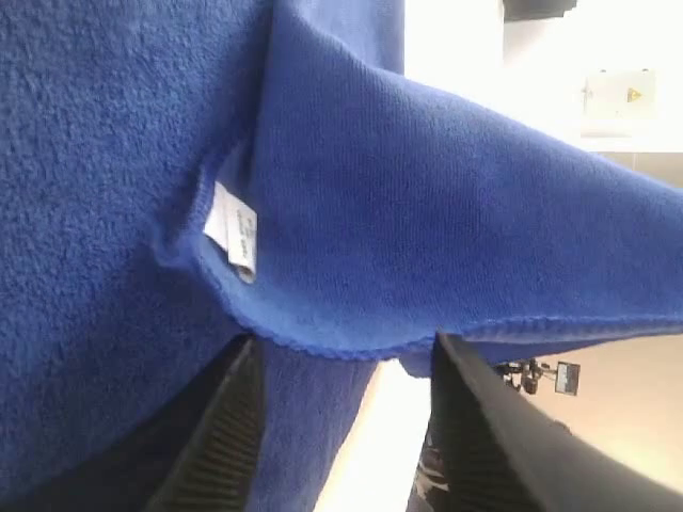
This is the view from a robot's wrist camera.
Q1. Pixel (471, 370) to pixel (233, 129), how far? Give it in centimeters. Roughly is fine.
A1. 9 centimetres.

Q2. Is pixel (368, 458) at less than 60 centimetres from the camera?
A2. Yes.

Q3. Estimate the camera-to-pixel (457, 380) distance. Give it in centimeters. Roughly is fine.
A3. 11 centimetres.

